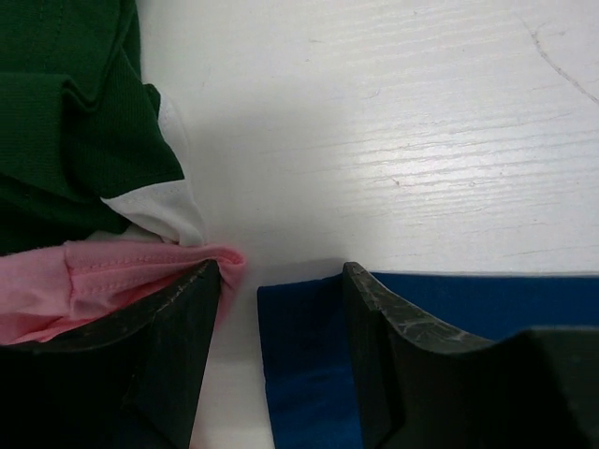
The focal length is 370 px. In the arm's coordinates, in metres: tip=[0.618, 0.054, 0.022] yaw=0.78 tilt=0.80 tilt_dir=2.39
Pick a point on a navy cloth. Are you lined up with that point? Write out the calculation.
Navy cloth: pixel (311, 395)
Where the gripper would land, going straight down: (280, 266)
Offset right in the picture: about 0.013 m
Offset up in the picture: about -0.056 m
Picture right, in the arm's axes = (cos(yaw), sin(yaw)) = (cos(0.78), sin(0.78)) = (0.711, 0.703)
Picture up, in the arm's axes = (-sin(yaw), cos(yaw)) = (-0.703, 0.711)
Move = offset right * picture right + offset up * picture up = 0.013 * (0.711, 0.703) + (-0.056) * (-0.703, 0.711) = (0.049, -0.031) m
New position = tip + move = (0.618, 0.054) + (0.049, -0.031) = (0.667, 0.023) m
Distance to move = sqrt(0.049^2 + (-0.031)^2) = 0.058 m
Lined up (within 0.02 m)? 0.058 >= 0.02, so no
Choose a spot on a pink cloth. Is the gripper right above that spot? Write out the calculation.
Pink cloth: pixel (67, 285)
Where the gripper would land, going straight down: (280, 266)
Offset right in the picture: about -0.064 m
Offset up in the picture: about 0.002 m
Picture right, in the arm's axes = (cos(yaw), sin(yaw)) = (cos(0.78), sin(0.78)) = (0.711, 0.703)
Picture up, in the arm's axes = (-sin(yaw), cos(yaw)) = (-0.703, 0.711)
Move = offset right * picture right + offset up * picture up = -0.064 * (0.711, 0.703) + 0.002 * (-0.703, 0.711) = (-0.047, -0.044) m
New position = tip + move = (0.618, 0.054) + (-0.047, -0.044) = (0.571, 0.010) m
Distance to move = sqrt((-0.047)^2 + (-0.044)^2) = 0.064 m
Lined up (within 0.02 m)? 0.064 >= 0.02, so no
